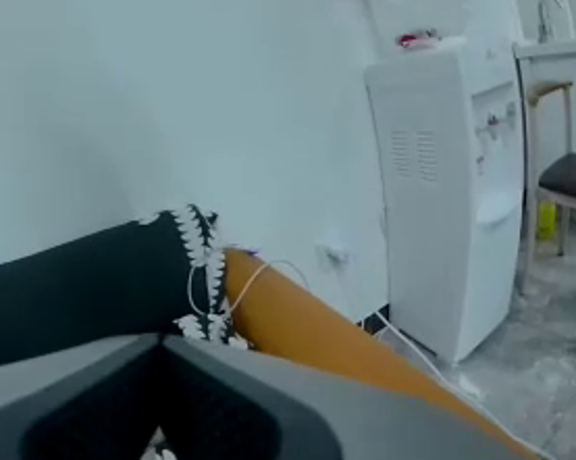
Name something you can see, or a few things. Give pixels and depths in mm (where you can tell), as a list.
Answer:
- dark blanket (73, 284): 479 mm
- water dispenser (439, 180)

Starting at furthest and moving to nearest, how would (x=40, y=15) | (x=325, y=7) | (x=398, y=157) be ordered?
(x=398, y=157) → (x=325, y=7) → (x=40, y=15)

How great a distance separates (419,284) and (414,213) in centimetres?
22.2

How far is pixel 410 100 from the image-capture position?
76.9cm

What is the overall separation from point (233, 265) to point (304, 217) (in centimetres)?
28.5

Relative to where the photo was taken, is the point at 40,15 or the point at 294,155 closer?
the point at 40,15

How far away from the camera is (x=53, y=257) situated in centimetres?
47.7

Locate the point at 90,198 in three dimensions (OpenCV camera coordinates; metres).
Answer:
(-0.376, -0.055, 0.524)

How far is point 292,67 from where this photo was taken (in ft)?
2.336

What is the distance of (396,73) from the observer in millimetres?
763

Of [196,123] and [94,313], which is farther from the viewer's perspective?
[196,123]

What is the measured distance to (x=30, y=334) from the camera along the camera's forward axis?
43.4cm

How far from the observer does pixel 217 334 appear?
0.520 m

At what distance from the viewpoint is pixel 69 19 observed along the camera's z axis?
0.410 metres

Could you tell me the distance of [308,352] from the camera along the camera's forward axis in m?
0.416

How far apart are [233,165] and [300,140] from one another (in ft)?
0.613

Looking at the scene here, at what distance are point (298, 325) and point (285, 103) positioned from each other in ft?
1.656

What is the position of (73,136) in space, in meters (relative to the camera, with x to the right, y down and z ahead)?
(-0.391, -0.174, 0.475)
